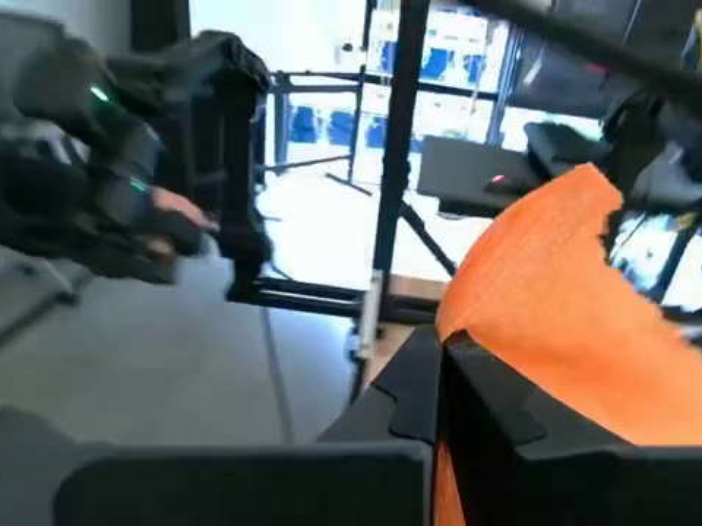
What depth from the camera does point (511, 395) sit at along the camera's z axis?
7.0cm

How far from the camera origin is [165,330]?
1.94m

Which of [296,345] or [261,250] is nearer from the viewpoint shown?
[261,250]

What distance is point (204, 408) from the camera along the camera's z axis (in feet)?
5.26

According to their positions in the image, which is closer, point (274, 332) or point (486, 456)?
point (486, 456)

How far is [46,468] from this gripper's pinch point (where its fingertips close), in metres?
0.62

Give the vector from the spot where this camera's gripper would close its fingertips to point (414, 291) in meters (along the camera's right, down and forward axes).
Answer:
(0.108, 0.038, 0.834)

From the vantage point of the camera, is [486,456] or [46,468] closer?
[486,456]

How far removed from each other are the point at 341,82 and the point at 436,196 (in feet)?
7.09

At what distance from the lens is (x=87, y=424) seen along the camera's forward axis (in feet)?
4.96

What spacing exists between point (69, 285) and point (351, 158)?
184.9 cm

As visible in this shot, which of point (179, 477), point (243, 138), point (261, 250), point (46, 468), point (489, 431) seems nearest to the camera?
point (179, 477)

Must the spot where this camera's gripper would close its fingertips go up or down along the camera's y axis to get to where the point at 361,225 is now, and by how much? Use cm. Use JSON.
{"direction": "up", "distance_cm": 24.1}

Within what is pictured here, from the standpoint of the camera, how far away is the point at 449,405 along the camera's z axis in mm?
88

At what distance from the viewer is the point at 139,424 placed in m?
1.53

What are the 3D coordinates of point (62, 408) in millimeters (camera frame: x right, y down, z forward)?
(-900, 456, 1562)

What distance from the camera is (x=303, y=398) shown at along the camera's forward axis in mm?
1628

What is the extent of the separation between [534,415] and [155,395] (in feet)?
5.77

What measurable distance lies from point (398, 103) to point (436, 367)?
2.167 ft

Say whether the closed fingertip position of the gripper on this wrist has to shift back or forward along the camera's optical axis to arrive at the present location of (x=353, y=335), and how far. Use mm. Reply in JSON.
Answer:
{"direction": "forward", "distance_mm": 706}

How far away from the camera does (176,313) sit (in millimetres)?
2043

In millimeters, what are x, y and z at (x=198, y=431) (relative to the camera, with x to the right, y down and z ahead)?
(-470, 525, 1514)

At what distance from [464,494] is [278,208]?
297.9cm

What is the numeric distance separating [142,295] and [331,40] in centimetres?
185.0

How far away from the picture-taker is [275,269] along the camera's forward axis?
91.0cm

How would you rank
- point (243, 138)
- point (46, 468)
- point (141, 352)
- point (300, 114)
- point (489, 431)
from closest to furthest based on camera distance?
1. point (489, 431)
2. point (46, 468)
3. point (243, 138)
4. point (141, 352)
5. point (300, 114)

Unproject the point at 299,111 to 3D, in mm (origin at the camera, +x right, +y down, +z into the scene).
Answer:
(-326, -975, 3093)
